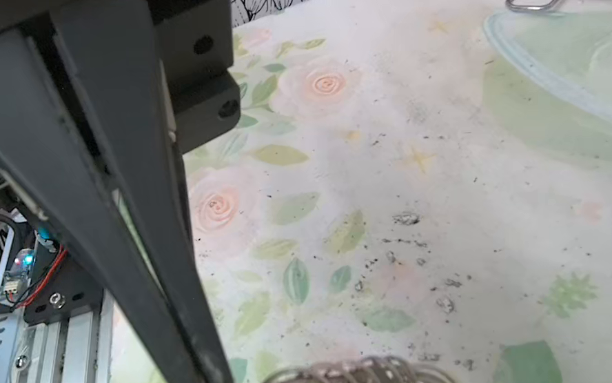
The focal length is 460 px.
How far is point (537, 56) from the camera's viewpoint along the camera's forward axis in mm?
462

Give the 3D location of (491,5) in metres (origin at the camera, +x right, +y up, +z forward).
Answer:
(0.188, 0.183, 0.527)

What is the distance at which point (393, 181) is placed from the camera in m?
0.398

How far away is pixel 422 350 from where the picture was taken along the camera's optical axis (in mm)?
308

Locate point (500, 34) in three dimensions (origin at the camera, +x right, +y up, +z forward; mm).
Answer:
(184, 145, 495)

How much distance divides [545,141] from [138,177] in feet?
1.241

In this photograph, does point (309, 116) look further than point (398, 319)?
Yes

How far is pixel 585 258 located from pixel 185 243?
31.3 centimetres

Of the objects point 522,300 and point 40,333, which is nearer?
point 522,300

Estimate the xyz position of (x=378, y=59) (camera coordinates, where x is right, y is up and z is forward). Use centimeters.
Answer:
(7.1, 12.9, 50.5)

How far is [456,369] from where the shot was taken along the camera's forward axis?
0.298 meters

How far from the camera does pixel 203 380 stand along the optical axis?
8.7 centimetres

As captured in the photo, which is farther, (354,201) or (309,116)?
(309,116)

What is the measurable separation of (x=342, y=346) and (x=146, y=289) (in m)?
0.250

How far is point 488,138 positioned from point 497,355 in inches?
6.86

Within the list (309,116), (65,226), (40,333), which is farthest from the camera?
(309,116)

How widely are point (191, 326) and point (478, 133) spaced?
1.221 feet

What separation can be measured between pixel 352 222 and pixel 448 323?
0.098 meters

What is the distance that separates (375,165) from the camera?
41.3 cm

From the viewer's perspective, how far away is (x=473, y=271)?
337 millimetres

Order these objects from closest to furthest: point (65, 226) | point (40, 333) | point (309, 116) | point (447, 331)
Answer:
point (65, 226) < point (447, 331) < point (40, 333) < point (309, 116)

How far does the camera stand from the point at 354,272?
351 millimetres

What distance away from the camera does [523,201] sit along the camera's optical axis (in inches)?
14.42
